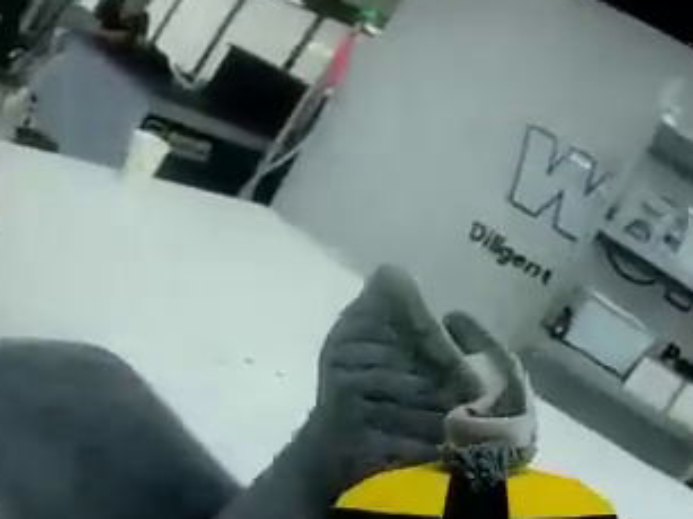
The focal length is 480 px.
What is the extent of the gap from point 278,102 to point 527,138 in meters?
1.945

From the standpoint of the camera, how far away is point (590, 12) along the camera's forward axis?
2.310 meters

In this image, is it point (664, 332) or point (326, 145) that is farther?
point (326, 145)

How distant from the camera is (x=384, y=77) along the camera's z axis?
276.5 cm

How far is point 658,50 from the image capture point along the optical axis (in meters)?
2.157

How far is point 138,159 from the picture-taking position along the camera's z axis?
728 mm

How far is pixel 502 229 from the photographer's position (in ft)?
8.363

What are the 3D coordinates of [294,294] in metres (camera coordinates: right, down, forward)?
(-0.084, 0.055, 0.760)

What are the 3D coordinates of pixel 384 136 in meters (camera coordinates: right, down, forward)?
(0.214, -0.729, 2.777)

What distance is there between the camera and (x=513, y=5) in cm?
246.6

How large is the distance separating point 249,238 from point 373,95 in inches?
84.46

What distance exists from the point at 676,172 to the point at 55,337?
2697 millimetres

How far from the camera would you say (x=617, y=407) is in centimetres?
213.6

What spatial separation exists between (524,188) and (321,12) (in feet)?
7.865

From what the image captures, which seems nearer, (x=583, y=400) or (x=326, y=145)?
(x=583, y=400)

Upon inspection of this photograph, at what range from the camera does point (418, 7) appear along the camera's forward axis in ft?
8.782

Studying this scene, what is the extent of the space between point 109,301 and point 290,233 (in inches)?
26.55

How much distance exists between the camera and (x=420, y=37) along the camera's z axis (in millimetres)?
2676

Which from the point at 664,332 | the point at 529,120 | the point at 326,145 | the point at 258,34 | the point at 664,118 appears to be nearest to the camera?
the point at 664,118

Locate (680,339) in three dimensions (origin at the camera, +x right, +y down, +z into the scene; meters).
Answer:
(1.765, 0.458, 2.089)

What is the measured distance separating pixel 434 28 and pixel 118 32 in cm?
199.7

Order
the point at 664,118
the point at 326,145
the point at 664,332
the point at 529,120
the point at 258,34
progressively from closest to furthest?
the point at 664,118 < the point at 664,332 < the point at 529,120 < the point at 326,145 < the point at 258,34
